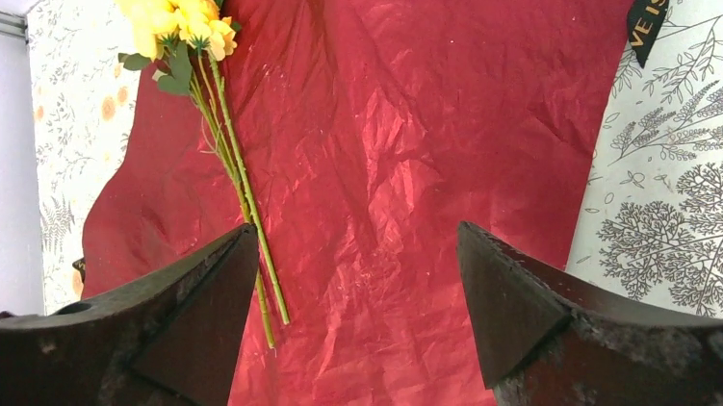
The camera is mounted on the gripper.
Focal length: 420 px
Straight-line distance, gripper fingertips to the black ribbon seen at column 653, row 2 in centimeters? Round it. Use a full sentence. The gap between the jaw tips and the black ribbon seen at column 653, row 2 is about 23 cm.
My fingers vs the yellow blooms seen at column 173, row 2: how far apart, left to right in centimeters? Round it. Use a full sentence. With respect to the gripper tips, the lateral displacement of the yellow blooms seen at column 173, row 2 is 18 cm to the left.
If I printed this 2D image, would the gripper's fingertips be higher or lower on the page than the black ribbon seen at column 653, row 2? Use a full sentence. The gripper's fingertips are lower in the 2D image.
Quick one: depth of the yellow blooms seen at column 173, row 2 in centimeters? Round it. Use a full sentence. Relative to the camera, the yellow blooms seen at column 173, row 2 sits at a depth of 40 cm.
